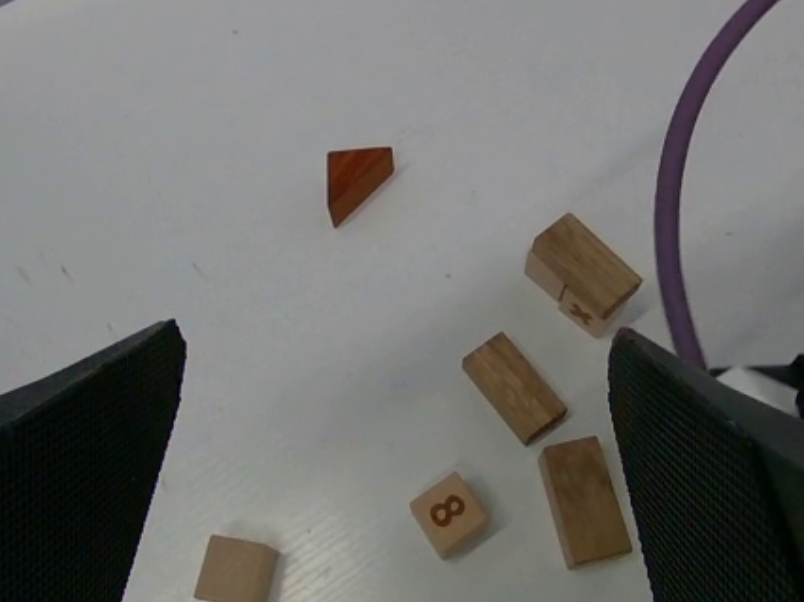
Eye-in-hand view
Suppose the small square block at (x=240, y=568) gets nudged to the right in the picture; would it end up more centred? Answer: Yes
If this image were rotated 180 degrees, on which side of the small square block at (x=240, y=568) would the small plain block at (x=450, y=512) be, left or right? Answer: Left
